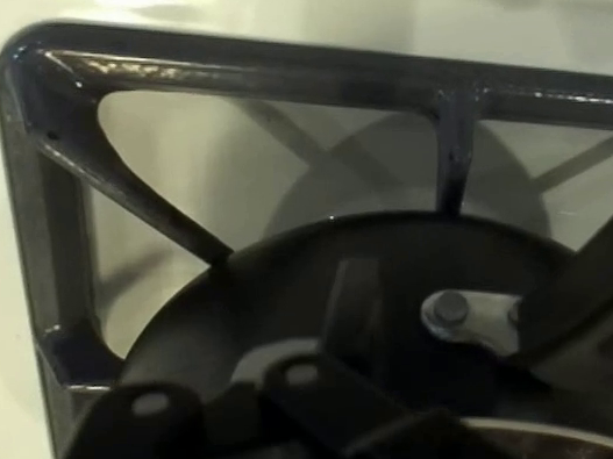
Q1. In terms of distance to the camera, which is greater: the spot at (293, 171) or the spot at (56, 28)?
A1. the spot at (293, 171)

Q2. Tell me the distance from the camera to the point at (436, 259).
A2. 8.7 inches

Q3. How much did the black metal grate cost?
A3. Can't tell from a photo

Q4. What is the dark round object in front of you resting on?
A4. A black stove grate

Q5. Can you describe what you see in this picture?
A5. A close view of a dark round piece of cookware resting on a black stove grate over a pale stovetop, with dark gripper parts along the bottom edge.

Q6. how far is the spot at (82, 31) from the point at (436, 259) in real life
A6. 4.6 inches

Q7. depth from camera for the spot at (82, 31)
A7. 9.8 inches

